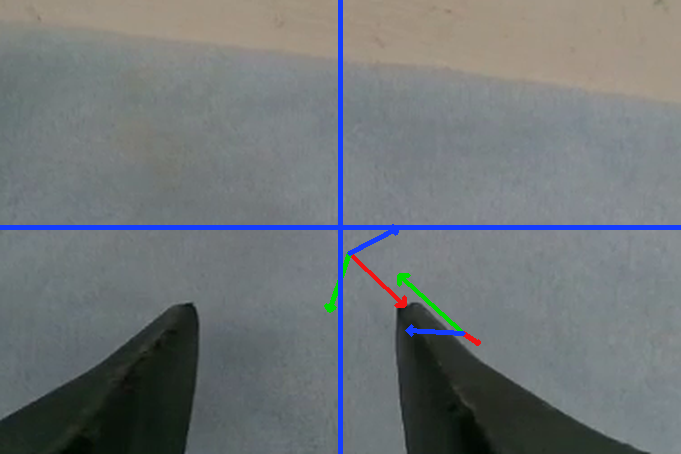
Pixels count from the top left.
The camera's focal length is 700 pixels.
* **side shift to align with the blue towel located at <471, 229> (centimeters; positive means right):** 5
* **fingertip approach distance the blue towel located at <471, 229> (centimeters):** 7
